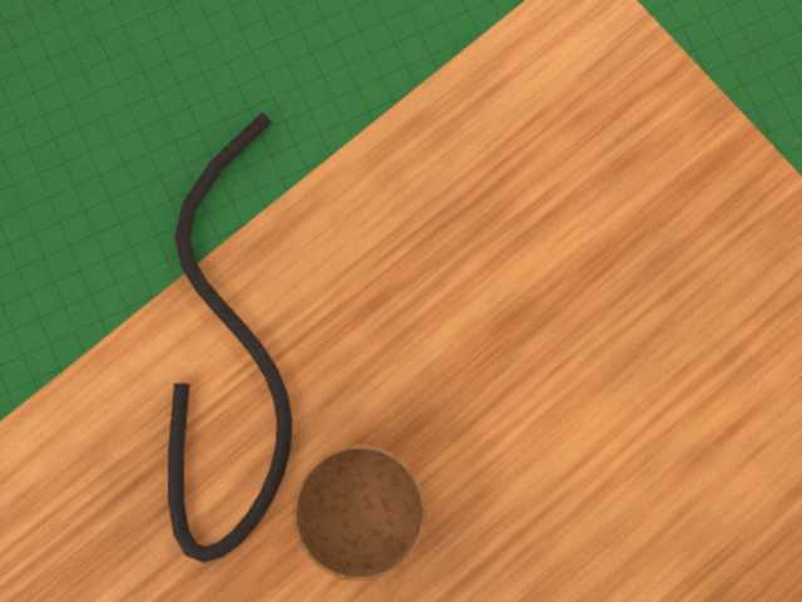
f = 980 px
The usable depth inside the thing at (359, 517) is 0.9 inches.
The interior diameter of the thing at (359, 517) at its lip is 2.0 inches.
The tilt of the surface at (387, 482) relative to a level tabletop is 0 degrees.
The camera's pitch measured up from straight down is 9 degrees.
